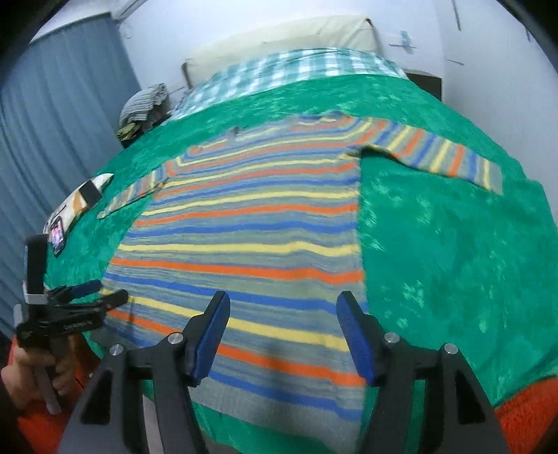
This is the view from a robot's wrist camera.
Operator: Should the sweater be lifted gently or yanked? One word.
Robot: Gently
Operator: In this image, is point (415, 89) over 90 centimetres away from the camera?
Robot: Nope
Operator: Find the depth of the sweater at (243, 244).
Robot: Roughly 22.2 centimetres
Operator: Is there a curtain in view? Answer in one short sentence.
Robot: Yes, a grey-blue curtain hangs on the left.
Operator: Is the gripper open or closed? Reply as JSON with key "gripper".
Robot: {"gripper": "open"}
